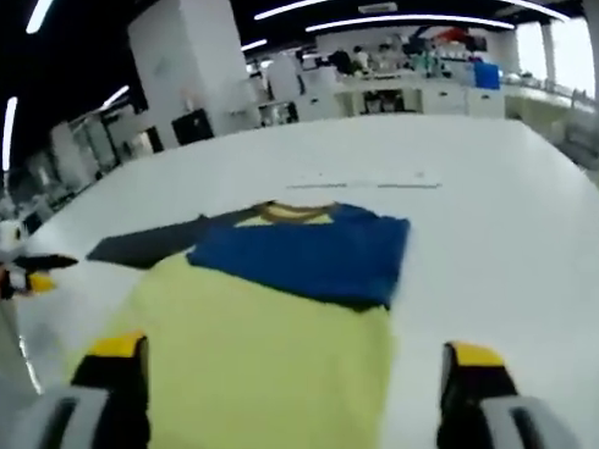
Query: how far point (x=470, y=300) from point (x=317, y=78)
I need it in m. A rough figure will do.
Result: ~2.34 m
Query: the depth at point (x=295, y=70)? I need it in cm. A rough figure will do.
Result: Approximately 208 cm.
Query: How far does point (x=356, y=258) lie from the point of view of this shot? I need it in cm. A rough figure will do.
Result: 30 cm or so.
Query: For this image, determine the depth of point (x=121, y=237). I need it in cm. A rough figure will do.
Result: The depth is 51 cm.
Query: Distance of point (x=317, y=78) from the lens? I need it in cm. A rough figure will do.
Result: It's roughly 208 cm from the lens.
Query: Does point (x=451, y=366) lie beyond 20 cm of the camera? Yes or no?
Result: No
